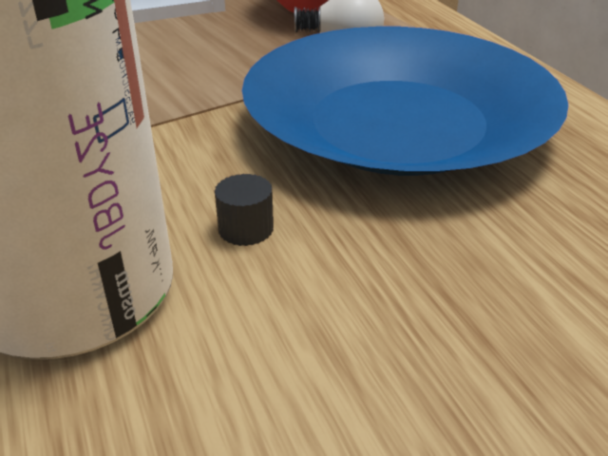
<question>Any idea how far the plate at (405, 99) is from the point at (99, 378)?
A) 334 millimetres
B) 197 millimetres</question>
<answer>B</answer>
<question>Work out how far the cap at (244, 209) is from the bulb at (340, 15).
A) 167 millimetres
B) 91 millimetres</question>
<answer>A</answer>
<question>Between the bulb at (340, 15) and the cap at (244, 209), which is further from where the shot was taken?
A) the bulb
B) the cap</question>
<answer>A</answer>
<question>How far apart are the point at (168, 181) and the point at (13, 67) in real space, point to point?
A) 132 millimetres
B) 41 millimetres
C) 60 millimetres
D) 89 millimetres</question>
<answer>A</answer>
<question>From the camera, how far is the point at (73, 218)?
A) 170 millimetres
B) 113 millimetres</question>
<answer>A</answer>
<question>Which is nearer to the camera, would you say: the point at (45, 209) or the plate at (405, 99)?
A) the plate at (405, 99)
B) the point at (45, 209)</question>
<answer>B</answer>
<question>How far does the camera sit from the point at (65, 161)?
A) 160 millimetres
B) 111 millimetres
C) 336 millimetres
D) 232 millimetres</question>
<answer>A</answer>
